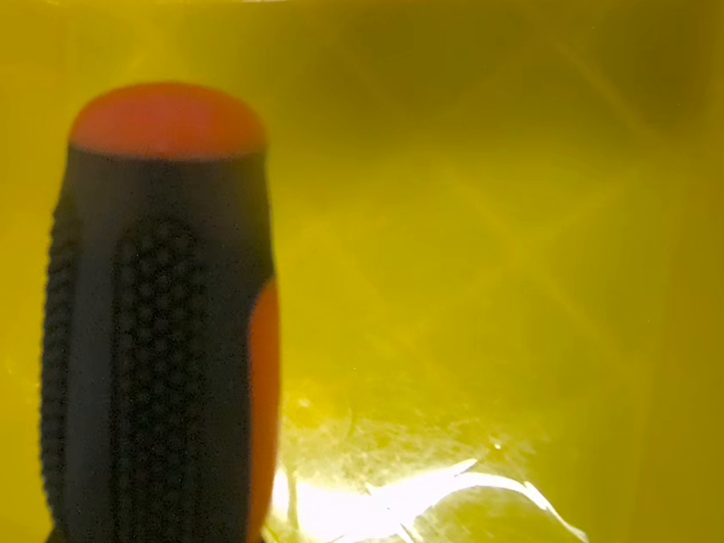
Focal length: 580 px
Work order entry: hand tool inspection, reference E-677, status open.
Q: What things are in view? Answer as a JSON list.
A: ["black and orange textured handle", "shiny yellow surface"]
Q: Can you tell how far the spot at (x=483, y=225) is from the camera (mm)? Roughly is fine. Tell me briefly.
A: The camera is 165mm from the spot at (x=483, y=225).
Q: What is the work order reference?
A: The work order reference is E-677.
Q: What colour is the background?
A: Yellow
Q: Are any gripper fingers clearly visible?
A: No, none clearly visible
